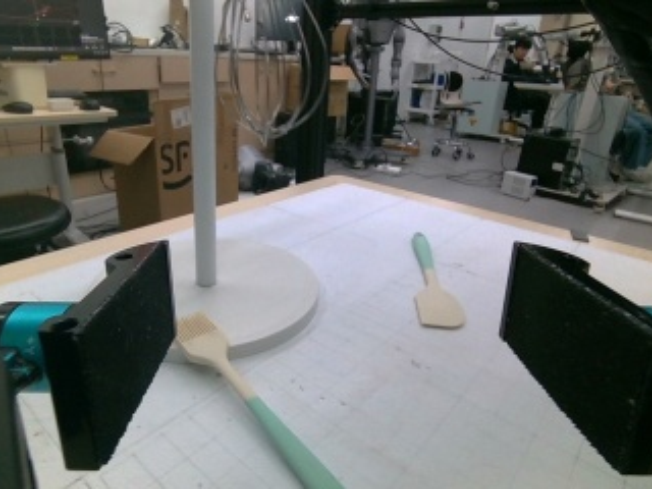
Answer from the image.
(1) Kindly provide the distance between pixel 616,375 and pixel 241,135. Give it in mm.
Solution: 3210 millimeters.
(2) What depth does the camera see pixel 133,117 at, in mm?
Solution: 2567 millimeters.
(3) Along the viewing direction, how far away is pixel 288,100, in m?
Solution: 3.519 meters.
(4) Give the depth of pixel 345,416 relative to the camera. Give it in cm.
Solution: 28.4 centimeters.
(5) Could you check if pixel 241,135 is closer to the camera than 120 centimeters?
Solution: No.
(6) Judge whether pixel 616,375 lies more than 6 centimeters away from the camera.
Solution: Yes.
